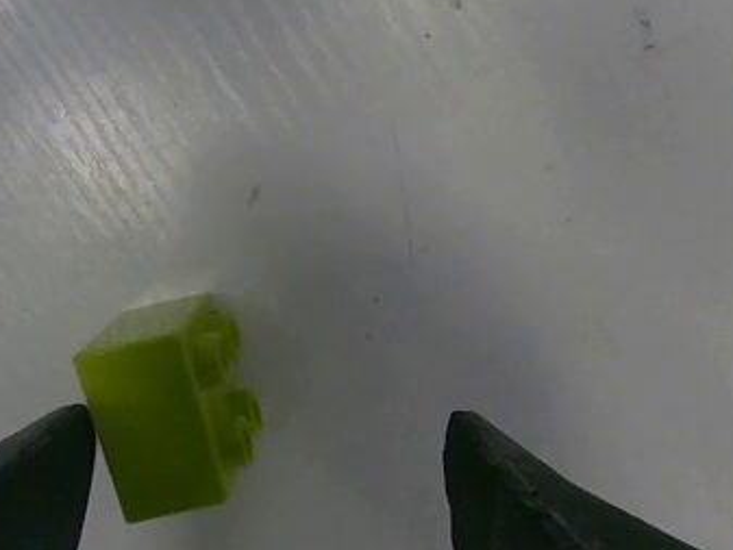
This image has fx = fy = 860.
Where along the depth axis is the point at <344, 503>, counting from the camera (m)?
0.173 metres
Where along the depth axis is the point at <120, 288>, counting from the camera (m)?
0.164 metres
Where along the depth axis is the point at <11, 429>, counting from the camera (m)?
0.169 metres
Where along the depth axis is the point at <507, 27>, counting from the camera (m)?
0.156 metres
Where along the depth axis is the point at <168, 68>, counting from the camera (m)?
0.156 metres
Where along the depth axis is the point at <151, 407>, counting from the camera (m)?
0.132 metres
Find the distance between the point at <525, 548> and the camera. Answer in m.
0.095 metres
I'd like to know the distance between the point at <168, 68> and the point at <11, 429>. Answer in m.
0.080 metres
